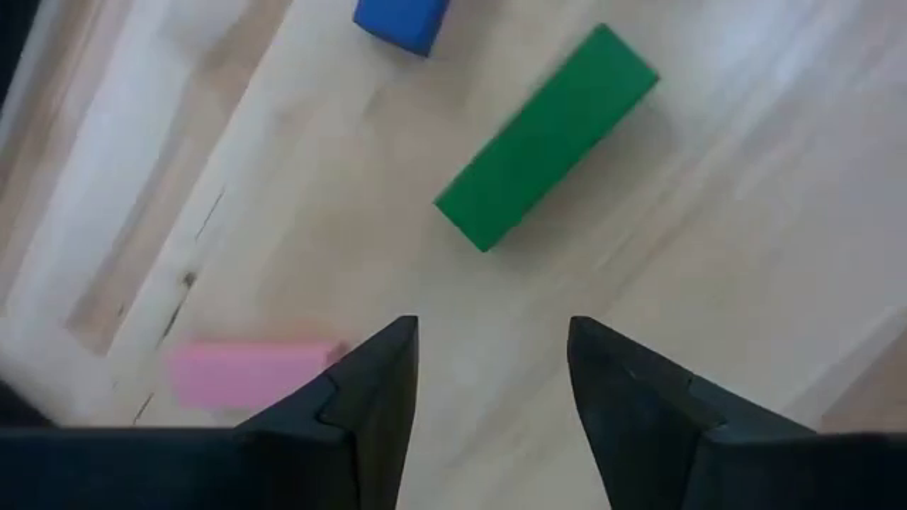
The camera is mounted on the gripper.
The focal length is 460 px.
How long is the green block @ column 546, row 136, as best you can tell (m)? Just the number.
0.076
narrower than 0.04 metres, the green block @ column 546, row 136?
yes
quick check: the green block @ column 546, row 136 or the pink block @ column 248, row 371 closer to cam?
green block
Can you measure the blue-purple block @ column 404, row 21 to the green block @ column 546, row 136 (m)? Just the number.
0.060
